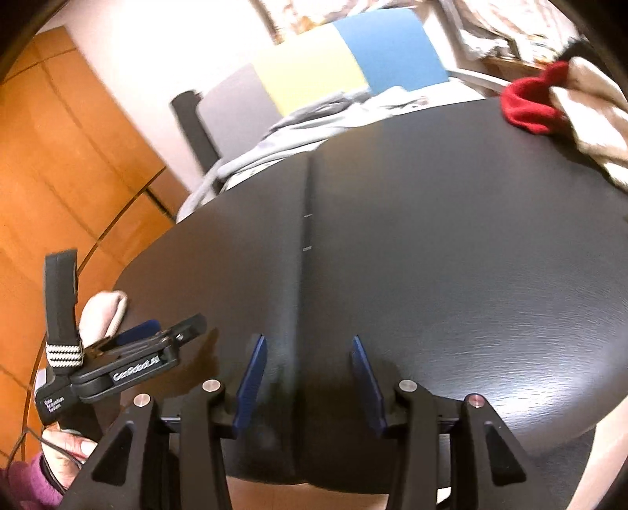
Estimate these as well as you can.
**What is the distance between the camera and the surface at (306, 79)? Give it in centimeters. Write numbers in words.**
seventy-nine centimetres

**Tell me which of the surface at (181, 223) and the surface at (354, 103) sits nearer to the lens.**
the surface at (181, 223)

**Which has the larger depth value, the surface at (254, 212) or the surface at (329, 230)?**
the surface at (254, 212)

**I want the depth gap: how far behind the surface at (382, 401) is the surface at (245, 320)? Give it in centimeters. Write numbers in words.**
eighteen centimetres

